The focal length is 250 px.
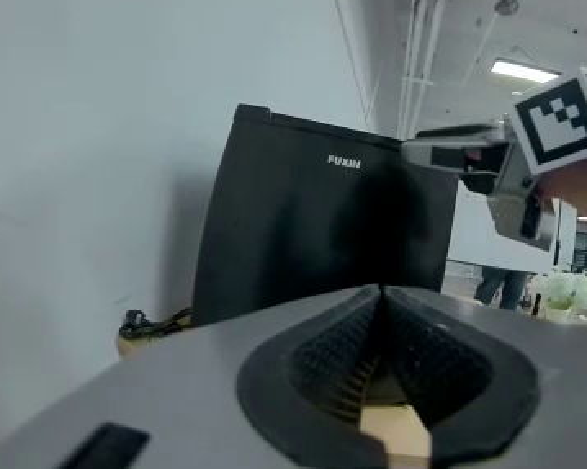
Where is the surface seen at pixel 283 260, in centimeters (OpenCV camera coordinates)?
(-1.6, 4.1, 41.1)

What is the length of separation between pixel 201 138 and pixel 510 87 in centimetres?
474.4

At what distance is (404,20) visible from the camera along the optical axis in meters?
2.08

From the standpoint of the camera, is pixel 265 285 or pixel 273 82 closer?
pixel 265 285

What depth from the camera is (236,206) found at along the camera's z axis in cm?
42.1

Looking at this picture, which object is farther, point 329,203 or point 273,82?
point 273,82

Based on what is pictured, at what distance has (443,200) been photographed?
13.91 inches

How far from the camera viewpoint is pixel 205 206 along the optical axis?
68.1 centimetres

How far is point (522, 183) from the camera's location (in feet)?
0.44

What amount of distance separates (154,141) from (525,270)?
2.62 metres

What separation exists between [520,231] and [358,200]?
24.0cm

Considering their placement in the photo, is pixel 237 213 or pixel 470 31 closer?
pixel 237 213

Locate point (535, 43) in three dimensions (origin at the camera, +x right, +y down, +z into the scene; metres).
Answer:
(2.962, -2.337, 1.467)

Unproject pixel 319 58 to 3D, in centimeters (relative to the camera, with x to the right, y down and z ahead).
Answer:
(7.7, -85.2, 101.7)

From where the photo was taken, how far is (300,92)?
964mm

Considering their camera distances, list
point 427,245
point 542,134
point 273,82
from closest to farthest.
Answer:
point 542,134 → point 427,245 → point 273,82

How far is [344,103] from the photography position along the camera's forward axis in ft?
5.20

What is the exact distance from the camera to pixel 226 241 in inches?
16.94

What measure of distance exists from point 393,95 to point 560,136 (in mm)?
4334

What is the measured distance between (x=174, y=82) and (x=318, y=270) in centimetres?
47.1

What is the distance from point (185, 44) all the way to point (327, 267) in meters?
0.53

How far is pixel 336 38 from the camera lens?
110.1 centimetres

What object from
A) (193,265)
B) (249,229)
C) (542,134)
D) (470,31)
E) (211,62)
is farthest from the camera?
(470,31)
